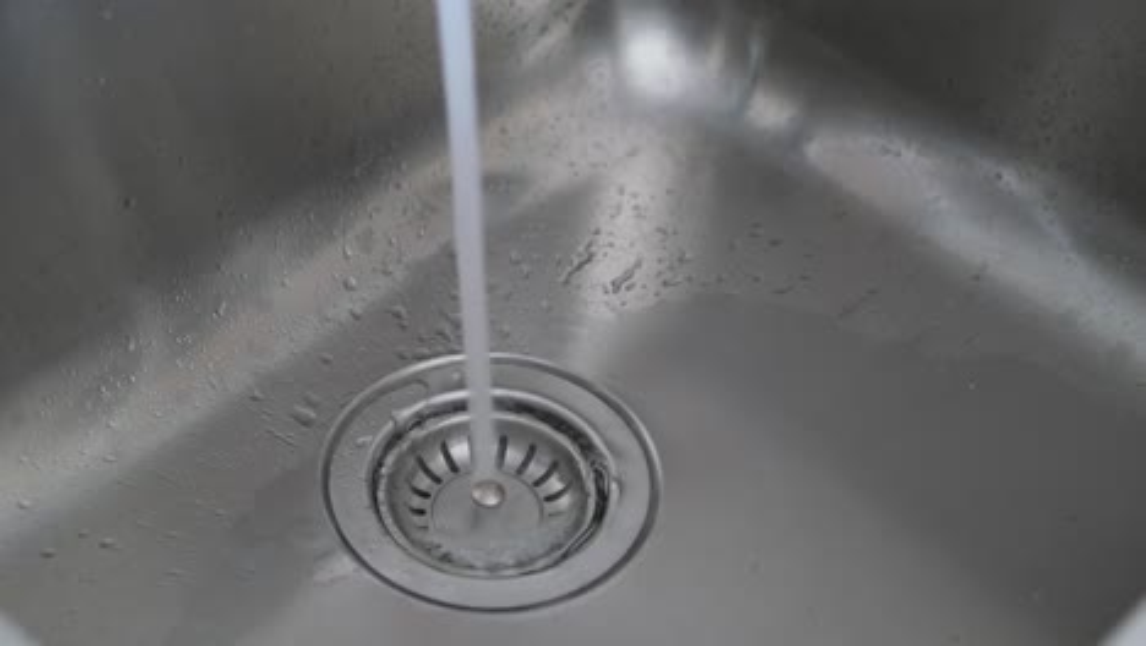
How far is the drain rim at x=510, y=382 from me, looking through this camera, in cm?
About 74.5 cm from the camera.
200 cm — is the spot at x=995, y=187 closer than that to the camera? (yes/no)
yes
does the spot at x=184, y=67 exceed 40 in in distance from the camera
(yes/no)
no
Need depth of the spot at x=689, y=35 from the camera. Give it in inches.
About 32.4 in.
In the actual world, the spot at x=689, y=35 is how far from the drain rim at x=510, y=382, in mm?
Estimated: 167 mm.
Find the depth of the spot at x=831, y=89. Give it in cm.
81.6 cm.
